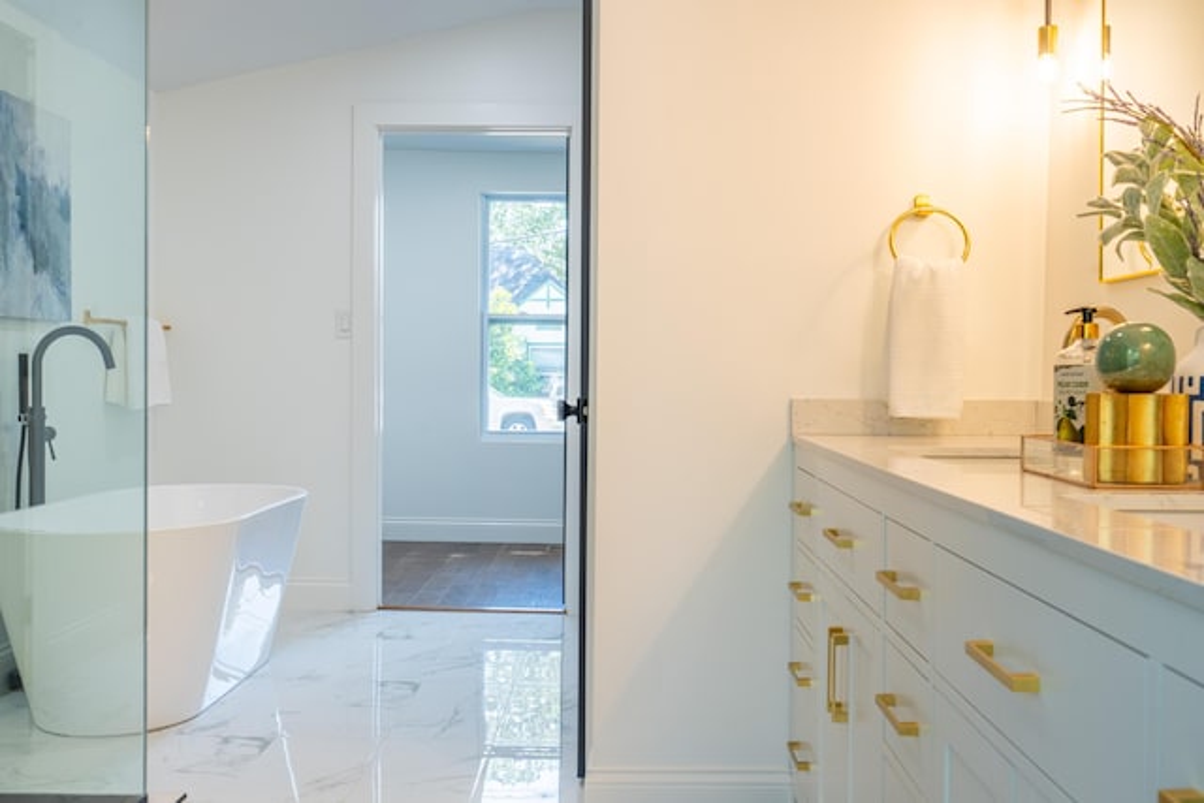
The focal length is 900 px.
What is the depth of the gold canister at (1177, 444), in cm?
114.9
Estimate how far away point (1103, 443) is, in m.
1.182
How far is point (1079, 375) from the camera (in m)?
1.343
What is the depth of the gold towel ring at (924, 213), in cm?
198.7
